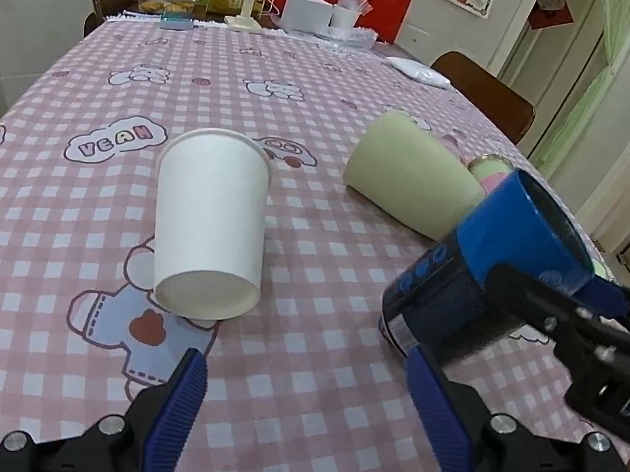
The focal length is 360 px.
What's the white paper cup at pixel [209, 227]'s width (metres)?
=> ~0.056 m
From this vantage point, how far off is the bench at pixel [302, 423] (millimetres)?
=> ~165 mm
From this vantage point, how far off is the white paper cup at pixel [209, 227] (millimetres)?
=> ~160 mm
